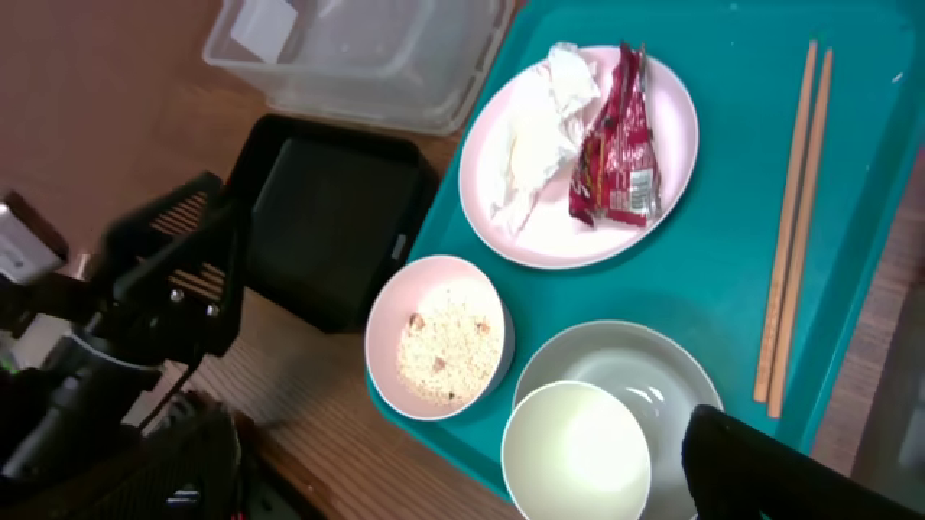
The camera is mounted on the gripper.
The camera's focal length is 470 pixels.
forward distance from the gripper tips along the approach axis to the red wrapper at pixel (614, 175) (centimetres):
26.7
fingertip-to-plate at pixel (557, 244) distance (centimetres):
27.8
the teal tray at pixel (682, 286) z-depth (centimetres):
31.1
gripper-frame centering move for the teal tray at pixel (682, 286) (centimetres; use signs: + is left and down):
[-14.8, 7.5]
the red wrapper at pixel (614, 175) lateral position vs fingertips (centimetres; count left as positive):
-11.3
